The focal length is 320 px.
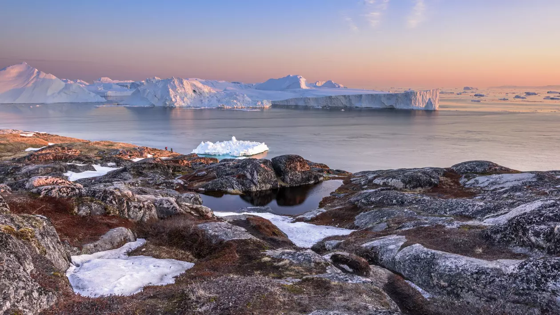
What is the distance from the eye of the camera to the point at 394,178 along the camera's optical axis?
40844 mm

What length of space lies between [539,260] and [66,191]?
21779 mm

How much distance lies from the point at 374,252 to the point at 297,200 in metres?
27.2

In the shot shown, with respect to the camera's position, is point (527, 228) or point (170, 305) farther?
point (527, 228)

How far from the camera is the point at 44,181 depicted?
20531mm

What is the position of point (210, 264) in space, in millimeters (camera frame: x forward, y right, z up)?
(13547, -2902, -4440)

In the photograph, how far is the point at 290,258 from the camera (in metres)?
13.9

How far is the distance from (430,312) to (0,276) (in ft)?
39.0

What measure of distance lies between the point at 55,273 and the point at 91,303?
2.22 metres

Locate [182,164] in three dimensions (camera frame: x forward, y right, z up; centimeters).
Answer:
(5603, -1676, -127)

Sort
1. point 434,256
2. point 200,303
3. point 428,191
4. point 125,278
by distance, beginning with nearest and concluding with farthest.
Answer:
point 200,303 < point 125,278 < point 434,256 < point 428,191

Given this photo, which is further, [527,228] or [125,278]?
[527,228]

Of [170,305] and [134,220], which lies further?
[134,220]

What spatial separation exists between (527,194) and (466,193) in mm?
8580

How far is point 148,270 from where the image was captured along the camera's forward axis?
12336mm

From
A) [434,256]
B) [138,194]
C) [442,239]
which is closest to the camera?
[434,256]

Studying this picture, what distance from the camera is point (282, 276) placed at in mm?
12219

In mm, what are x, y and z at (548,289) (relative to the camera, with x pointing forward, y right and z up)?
(10523, 8692, -4270)

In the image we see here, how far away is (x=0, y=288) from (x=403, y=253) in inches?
588

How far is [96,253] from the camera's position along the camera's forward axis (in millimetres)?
13648

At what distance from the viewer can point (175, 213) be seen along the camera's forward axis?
71.4 ft

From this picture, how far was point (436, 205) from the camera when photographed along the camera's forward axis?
2728 cm

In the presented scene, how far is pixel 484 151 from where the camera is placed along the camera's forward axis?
235 ft
